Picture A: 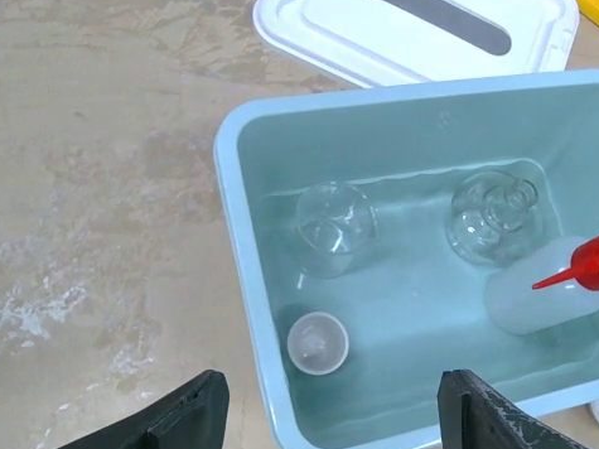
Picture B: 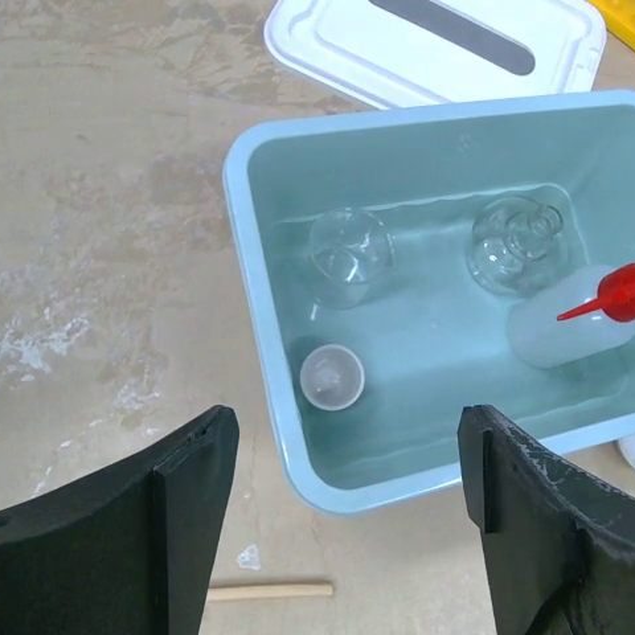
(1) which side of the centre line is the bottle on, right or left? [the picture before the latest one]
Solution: right
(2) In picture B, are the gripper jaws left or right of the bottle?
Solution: left
